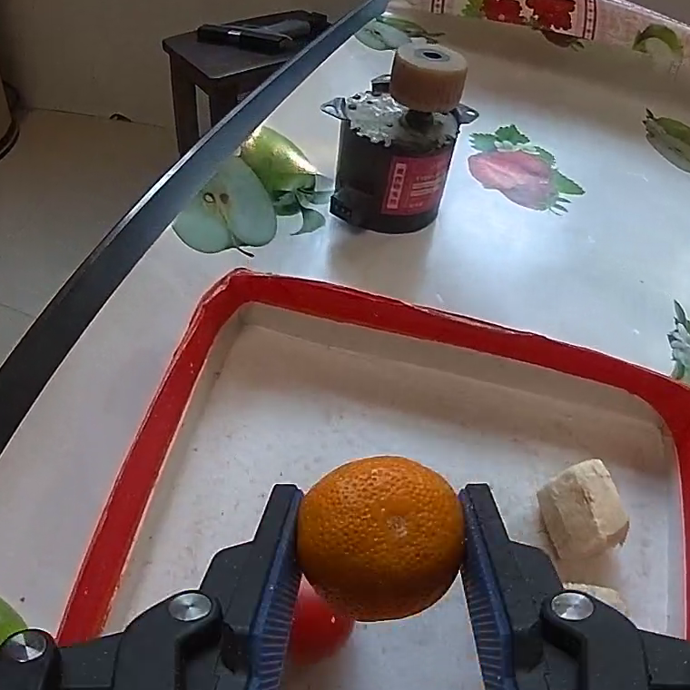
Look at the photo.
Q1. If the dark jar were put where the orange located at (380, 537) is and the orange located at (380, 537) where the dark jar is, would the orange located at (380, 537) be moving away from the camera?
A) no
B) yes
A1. B)

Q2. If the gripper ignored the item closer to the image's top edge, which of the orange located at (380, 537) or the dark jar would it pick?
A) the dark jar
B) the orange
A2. B)

